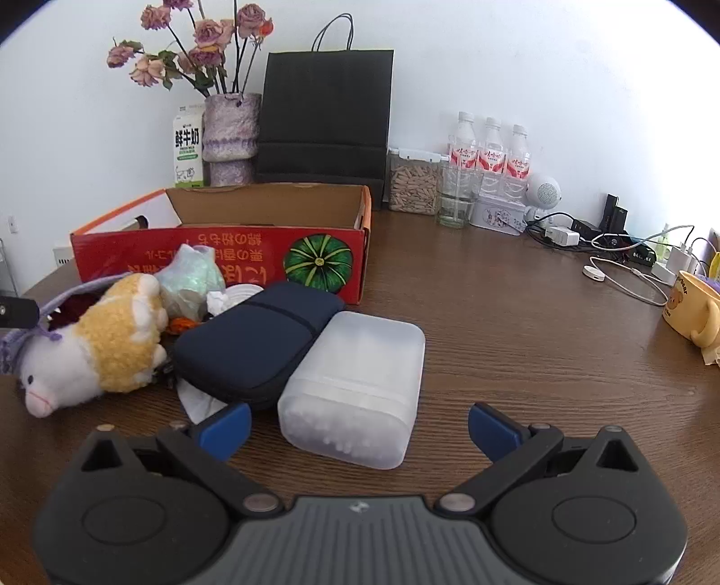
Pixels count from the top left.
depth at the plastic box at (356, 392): 15.4 cm
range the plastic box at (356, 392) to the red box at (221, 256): 19.4 cm
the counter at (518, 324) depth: 29.6 cm
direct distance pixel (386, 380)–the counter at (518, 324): 19.4 cm
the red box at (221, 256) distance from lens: 27.4 cm
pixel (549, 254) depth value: 50.3 cm
